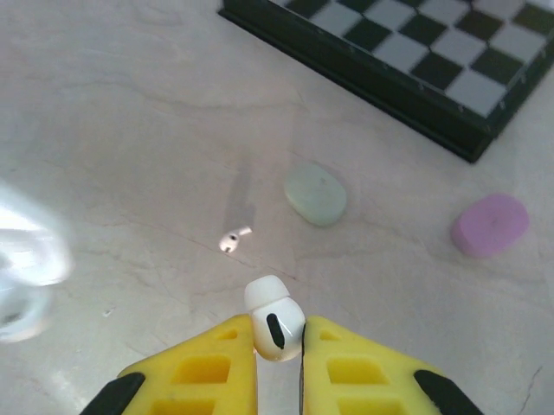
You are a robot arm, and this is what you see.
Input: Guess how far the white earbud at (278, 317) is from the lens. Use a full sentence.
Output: In camera coordinates, the white earbud at (278, 317) has a depth of 8.5 cm.
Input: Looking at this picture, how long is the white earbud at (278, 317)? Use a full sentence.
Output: The estimate for the length of the white earbud at (278, 317) is 2.2 cm.
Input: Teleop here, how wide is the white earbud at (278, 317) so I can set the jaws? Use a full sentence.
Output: The white earbud at (278, 317) measures 1.3 cm across.
